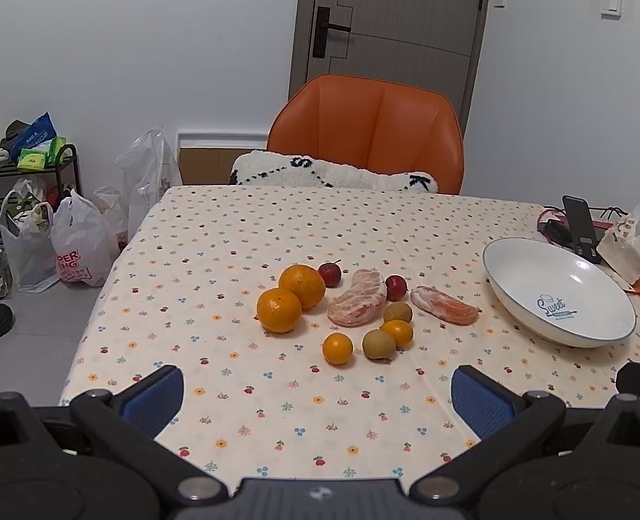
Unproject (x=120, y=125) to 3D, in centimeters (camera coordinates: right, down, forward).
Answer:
(-91.7, -62.6, 164.5)

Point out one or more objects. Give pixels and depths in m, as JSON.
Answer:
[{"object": "fruits", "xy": [357, 309], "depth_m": 0.366}, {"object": "tablecloth", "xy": [269, 421], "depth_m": 0.270}]

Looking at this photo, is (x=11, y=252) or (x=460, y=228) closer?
(x=460, y=228)

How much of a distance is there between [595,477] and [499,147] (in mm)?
1823

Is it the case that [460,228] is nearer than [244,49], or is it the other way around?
[460,228]

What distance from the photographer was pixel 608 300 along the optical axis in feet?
1.362

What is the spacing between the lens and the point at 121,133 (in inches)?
65.52

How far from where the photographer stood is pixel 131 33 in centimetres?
144.3

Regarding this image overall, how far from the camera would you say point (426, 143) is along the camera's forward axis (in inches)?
36.48

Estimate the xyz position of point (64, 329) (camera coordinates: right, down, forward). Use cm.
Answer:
(-95.6, 25.2, 129.3)

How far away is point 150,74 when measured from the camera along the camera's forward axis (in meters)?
1.559

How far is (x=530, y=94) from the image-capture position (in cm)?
137.7

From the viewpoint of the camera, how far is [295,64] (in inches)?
64.72

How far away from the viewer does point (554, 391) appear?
1.027 ft

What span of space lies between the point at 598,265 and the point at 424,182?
438mm

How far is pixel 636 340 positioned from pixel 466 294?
24.1cm

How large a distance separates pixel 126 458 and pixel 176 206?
1.734 ft

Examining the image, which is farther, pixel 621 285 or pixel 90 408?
pixel 621 285
